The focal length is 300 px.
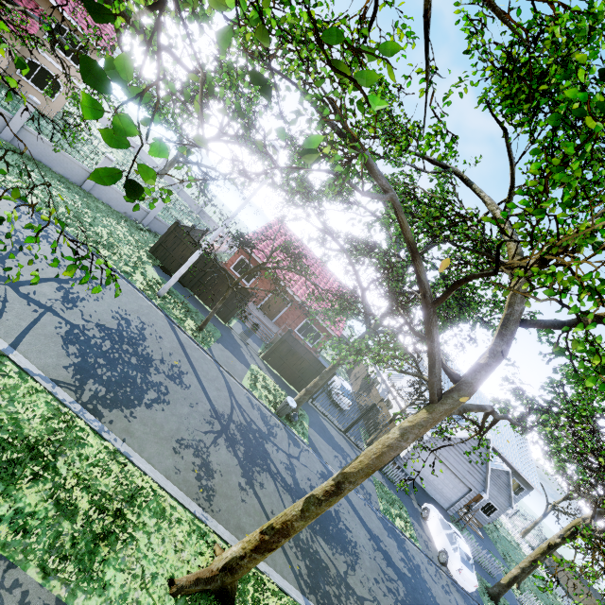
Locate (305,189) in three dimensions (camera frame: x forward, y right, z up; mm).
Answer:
(14492, 159, 5412)

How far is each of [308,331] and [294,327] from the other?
1.17m

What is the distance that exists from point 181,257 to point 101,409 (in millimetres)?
11496

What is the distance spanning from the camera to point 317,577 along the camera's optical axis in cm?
911

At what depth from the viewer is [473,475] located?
857 inches

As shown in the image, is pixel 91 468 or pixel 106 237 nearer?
pixel 91 468

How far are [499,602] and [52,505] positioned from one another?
82.7ft

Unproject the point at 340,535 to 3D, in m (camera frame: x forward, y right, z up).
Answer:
(11.53, 1.46, -8.88)

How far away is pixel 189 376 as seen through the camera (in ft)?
38.8

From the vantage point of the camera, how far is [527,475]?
30078 millimetres

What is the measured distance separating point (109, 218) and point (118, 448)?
1483 cm

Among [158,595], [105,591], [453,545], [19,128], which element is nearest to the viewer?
[105,591]

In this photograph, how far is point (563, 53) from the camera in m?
5.07

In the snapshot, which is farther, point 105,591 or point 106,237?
point 106,237

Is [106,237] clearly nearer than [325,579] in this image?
No

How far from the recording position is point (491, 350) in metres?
6.46

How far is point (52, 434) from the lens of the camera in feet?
21.1

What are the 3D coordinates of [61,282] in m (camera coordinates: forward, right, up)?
(10.34, -8.22, 0.69)

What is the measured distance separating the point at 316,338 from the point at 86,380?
1751 cm

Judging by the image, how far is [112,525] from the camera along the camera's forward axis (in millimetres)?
5988

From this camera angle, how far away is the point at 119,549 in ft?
19.0

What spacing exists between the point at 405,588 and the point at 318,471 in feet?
17.5

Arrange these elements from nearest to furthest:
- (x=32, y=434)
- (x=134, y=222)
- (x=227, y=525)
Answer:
(x=32, y=434) → (x=227, y=525) → (x=134, y=222)
